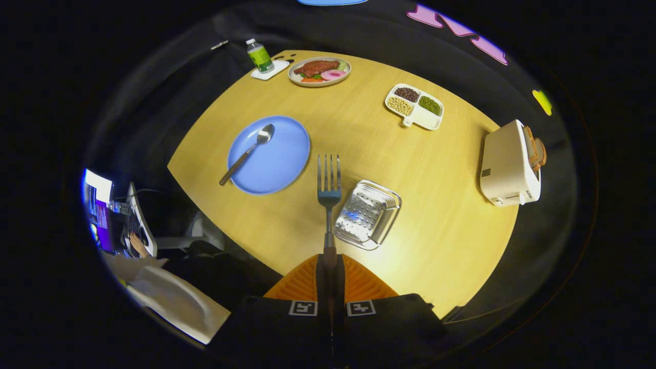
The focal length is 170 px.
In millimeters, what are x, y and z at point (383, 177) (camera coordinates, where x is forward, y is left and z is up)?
(330, -103, 33)

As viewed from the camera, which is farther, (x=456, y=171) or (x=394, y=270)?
(x=456, y=171)

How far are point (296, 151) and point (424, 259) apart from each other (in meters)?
0.371

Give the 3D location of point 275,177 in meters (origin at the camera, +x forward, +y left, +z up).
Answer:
(0.340, 0.120, 0.033)

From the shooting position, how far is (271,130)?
36.2 cm

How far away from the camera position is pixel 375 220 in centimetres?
30.0

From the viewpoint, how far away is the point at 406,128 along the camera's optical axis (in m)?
0.352

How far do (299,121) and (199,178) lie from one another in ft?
1.091

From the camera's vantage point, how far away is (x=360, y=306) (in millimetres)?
62

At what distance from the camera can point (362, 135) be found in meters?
0.357

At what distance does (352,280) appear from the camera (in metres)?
0.096

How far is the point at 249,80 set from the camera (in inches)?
17.67

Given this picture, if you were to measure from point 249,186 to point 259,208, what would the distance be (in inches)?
2.38

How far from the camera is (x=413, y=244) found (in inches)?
11.27

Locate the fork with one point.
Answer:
[328,192]

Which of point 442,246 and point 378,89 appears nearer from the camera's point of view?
point 442,246

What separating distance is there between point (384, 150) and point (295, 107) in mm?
267

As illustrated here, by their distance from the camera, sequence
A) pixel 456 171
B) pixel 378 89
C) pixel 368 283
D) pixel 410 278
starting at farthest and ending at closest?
pixel 378 89 > pixel 456 171 > pixel 410 278 > pixel 368 283

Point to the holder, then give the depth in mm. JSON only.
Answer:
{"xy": [367, 214], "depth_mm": 301}
